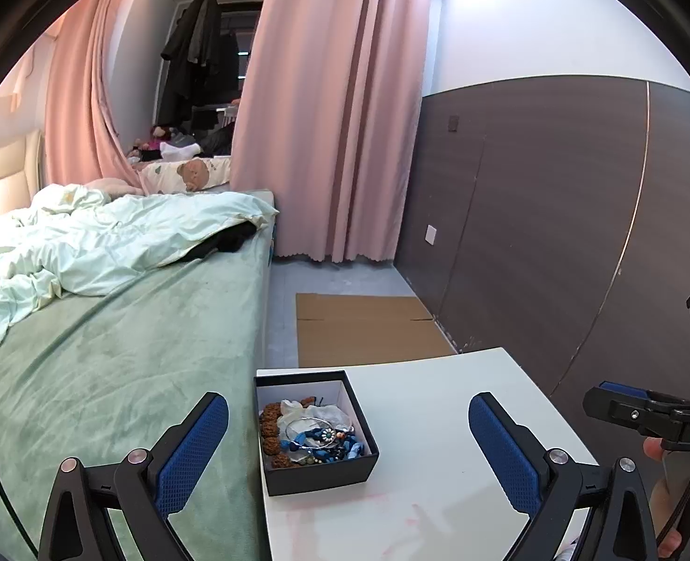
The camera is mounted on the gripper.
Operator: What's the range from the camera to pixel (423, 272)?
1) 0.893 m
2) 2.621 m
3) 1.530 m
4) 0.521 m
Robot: 3
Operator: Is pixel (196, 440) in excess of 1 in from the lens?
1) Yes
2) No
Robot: 1
